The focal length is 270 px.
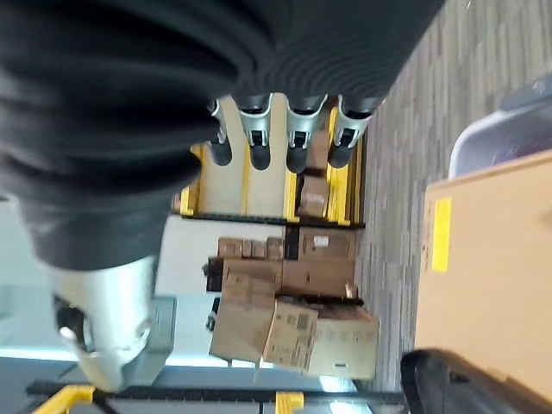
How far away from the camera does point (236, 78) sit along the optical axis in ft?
0.213

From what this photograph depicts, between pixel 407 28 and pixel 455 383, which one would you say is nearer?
pixel 407 28

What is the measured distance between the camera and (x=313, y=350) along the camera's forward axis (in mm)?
1554

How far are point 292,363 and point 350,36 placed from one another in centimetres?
167.9

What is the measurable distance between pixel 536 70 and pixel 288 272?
1528 millimetres

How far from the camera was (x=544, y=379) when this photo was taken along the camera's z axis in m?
0.241

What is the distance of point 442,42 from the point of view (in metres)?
1.215

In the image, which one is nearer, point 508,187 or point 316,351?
point 508,187

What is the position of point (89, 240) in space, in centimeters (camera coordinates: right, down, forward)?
(-3.9, 0.4, 6.2)

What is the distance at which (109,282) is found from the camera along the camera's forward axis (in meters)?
0.069

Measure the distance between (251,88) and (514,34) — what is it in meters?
1.243

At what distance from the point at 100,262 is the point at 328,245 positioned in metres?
1.948

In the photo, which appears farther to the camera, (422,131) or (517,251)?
(422,131)

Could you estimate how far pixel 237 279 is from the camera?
1802 millimetres

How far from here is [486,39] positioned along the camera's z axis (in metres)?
0.961

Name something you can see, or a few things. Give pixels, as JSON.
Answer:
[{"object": "cardboard box", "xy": [492, 268]}]

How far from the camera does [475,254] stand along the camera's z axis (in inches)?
13.69

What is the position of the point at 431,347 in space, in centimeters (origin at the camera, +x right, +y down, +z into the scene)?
(25.0, 18.8, 40.5)
